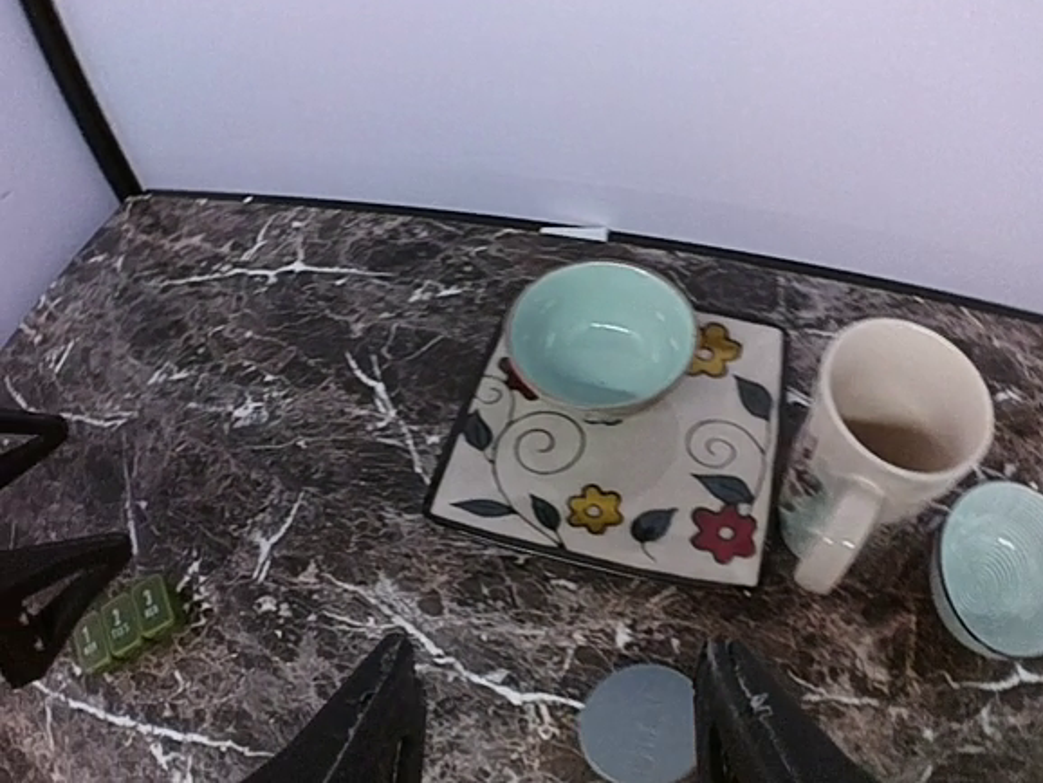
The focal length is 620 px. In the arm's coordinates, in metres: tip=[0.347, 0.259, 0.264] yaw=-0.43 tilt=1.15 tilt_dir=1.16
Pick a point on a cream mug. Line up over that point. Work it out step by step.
Cream mug: pixel (894, 441)
Spot straight below the gripper: (582, 736)
Error right in the image ~ 0.182 m
Error up in the image ~ 0.144 m
Image right, in the arm's axes = (cos(yaw), sin(yaw)) = (cos(-0.43), sin(-0.43)) = (0.909, -0.417)
Image up, in the arm's axes = (-sin(yaw), cos(yaw)) = (0.417, 0.909)
Move = error right * image right + error up * image up = 0.182 * (0.909, -0.417) + 0.144 * (0.417, 0.909) = (0.225, 0.055) m
Goal = tip + move = (0.347, 0.259) + (0.225, 0.055) = (0.572, 0.314) m
Distance to move = sqrt(0.225**2 + 0.055**2) = 0.232 m
Lined up already (within 0.02 m)? 0.232 >= 0.02, so no
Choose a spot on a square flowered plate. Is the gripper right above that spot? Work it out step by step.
Square flowered plate: pixel (623, 459)
Spot straight below the gripper: (582, 736)
Error right in the image ~ 0.028 m
Error up in the image ~ 0.180 m
Image right, in the arm's axes = (cos(yaw), sin(yaw)) = (cos(-0.43), sin(-0.43)) = (0.909, -0.417)
Image up, in the arm's axes = (-sin(yaw), cos(yaw)) = (0.417, 0.909)
Move = error right * image right + error up * image up = 0.028 * (0.909, -0.417) + 0.180 * (0.417, 0.909) = (0.101, 0.152) m
Goal = tip + move = (0.347, 0.259) + (0.101, 0.152) = (0.448, 0.411) m
Distance to move = sqrt(0.101**2 + 0.152**2) = 0.182 m
Lined up (within 0.02 m)? 0.182 >= 0.02, so no
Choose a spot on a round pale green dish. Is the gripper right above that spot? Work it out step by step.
Round pale green dish: pixel (1011, 567)
Spot straight below the gripper: (582, 736)
Error right in the image ~ 0.277 m
Error up in the image ~ 0.071 m
Image right, in the arm's axes = (cos(yaw), sin(yaw)) = (cos(-0.43), sin(-0.43)) = (0.909, -0.417)
Image up, in the arm's axes = (-sin(yaw), cos(yaw)) = (0.417, 0.909)
Move = error right * image right + error up * image up = 0.277 * (0.909, -0.417) + 0.071 * (0.417, 0.909) = (0.281, -0.051) m
Goal = tip + move = (0.347, 0.259) + (0.281, -0.051) = (0.628, 0.208) m
Distance to move = sqrt(0.281**2 + (-0.051)**2) = 0.286 m
Lined up (within 0.02 m)? 0.286 >= 0.02, so no
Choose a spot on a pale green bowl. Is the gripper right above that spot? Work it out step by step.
Pale green bowl: pixel (599, 338)
Spot straight below the gripper: (582, 736)
Error right in the image ~ 0.017 m
Error up in the image ~ 0.254 m
Image right, in the arm's axes = (cos(yaw), sin(yaw)) = (cos(-0.43), sin(-0.43)) = (0.909, -0.417)
Image up, in the arm's axes = (-sin(yaw), cos(yaw)) = (0.417, 0.909)
Move = error right * image right + error up * image up = 0.017 * (0.909, -0.417) + 0.254 * (0.417, 0.909) = (0.121, 0.224) m
Goal = tip + move = (0.347, 0.259) + (0.121, 0.224) = (0.468, 0.483) m
Distance to move = sqrt(0.121**2 + 0.224**2) = 0.255 m
Lined up (within 0.02 m)? 0.255 >= 0.02, so no
